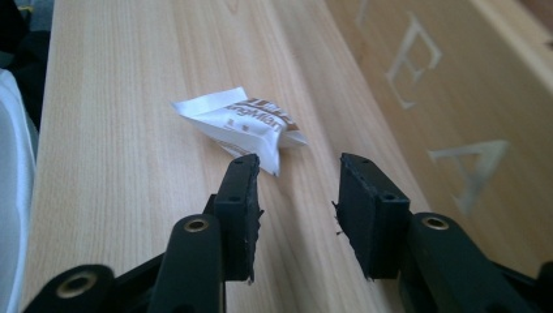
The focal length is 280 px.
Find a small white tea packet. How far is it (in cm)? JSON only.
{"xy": [244, 121], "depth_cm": 12.7}
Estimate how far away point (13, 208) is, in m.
0.164
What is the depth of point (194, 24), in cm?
19.5
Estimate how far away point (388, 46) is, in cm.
14.0
